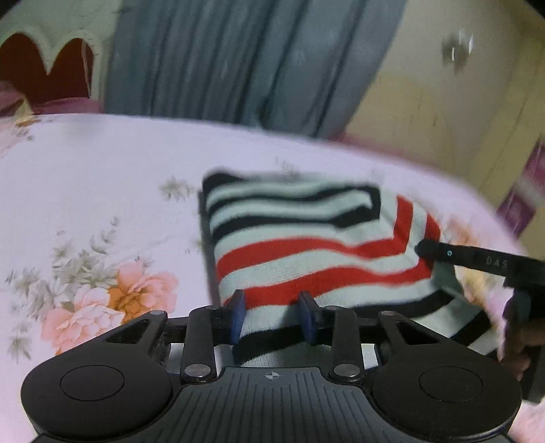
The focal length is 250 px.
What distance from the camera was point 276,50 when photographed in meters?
1.131

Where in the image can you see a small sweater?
[307, 252]

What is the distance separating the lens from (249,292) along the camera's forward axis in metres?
0.156

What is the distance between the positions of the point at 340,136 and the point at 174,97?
41.70 inches

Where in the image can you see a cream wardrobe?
[515, 116]

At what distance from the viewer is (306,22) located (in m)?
1.034

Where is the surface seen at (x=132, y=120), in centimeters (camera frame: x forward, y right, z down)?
(38.5, -26.4, -21.4)

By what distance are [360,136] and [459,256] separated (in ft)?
5.435

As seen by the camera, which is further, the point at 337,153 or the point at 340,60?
the point at 340,60

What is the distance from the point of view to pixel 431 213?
469mm

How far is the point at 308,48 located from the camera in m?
1.146

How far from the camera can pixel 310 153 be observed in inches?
18.85

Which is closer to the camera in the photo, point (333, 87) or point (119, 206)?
point (119, 206)

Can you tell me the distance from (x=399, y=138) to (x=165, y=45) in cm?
175.4

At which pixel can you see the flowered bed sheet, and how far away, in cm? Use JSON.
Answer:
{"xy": [102, 170], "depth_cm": 25.9}

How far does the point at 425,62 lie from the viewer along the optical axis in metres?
1.322

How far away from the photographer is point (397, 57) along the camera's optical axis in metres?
1.288

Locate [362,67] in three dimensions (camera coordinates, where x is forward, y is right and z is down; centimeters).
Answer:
(126.0, 54.7, -104.4)

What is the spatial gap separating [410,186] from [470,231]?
0.189 meters
